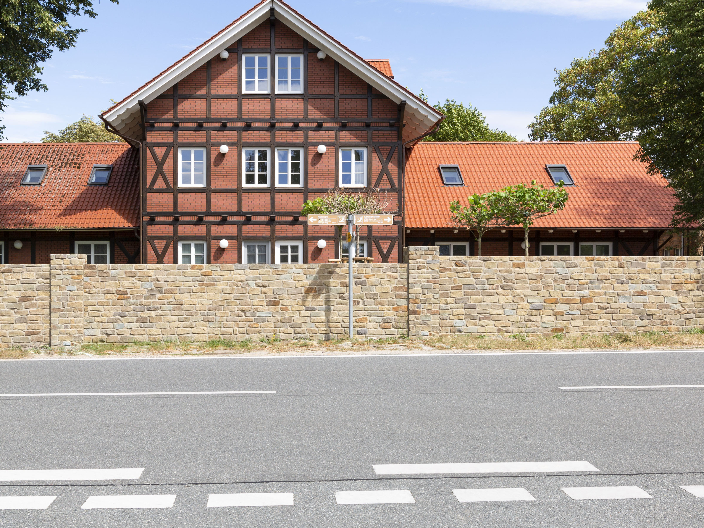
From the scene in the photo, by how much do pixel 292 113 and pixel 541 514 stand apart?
2040cm

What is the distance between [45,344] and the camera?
14.8 m

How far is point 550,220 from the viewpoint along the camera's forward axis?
26672mm

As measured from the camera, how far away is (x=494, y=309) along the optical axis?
655 inches

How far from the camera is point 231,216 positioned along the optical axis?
23.4m

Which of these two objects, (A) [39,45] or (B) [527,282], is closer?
(B) [527,282]

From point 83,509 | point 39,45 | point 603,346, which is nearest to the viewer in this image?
point 83,509

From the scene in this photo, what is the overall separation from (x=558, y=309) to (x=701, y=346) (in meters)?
2.82

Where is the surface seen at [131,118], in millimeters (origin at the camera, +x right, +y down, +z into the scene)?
(-7153, -4719, 23506)

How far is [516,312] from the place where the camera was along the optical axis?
1673cm

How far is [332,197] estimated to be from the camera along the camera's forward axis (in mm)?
21610

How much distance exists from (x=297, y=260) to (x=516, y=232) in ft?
26.9

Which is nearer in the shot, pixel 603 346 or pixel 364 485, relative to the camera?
pixel 364 485

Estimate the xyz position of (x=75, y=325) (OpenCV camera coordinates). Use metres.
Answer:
(-5.74, 1.27, 14.88)

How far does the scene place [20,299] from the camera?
14.8 m

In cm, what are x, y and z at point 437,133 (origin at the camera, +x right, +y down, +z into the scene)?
(443, -685, 4002)

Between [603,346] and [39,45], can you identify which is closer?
[603,346]

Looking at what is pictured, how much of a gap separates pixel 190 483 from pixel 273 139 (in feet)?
64.4

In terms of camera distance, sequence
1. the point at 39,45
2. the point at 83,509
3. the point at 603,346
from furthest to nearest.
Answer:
the point at 39,45 → the point at 603,346 → the point at 83,509

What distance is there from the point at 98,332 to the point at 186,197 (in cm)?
887

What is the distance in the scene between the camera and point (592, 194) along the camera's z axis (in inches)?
1111

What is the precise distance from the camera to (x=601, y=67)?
3786cm

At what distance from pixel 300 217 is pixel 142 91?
20.5 feet
